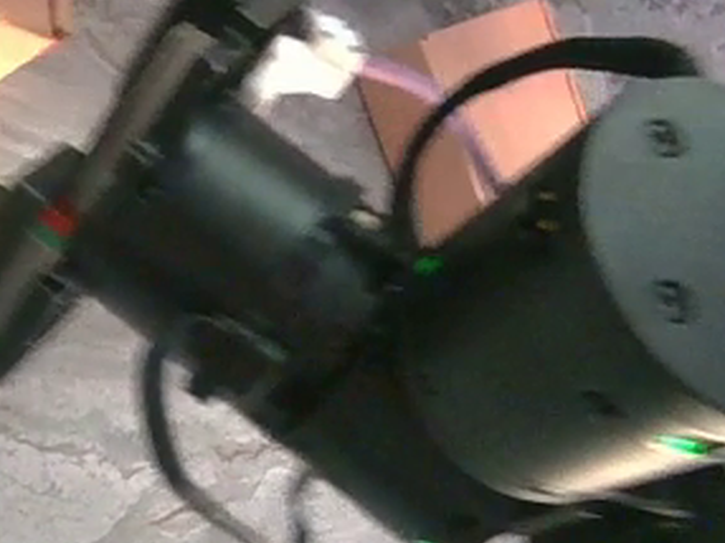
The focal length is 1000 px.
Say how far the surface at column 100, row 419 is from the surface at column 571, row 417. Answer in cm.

20

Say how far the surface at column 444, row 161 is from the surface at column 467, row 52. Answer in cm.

6

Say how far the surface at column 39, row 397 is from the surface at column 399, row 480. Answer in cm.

14

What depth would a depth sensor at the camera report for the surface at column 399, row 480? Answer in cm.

21

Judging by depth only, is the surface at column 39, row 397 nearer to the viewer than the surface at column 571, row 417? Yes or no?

no

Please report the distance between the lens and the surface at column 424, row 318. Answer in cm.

18

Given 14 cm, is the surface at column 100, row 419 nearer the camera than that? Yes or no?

no

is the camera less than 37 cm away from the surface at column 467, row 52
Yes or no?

no

